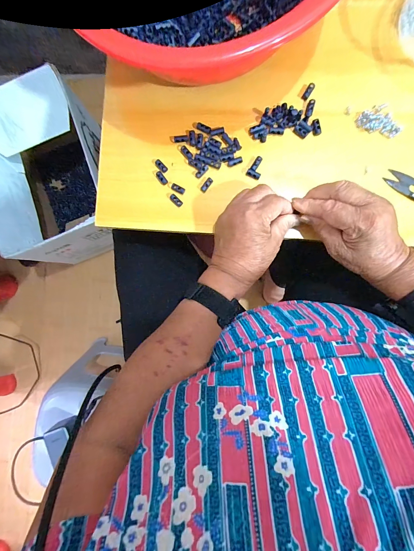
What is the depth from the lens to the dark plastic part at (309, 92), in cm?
33.2
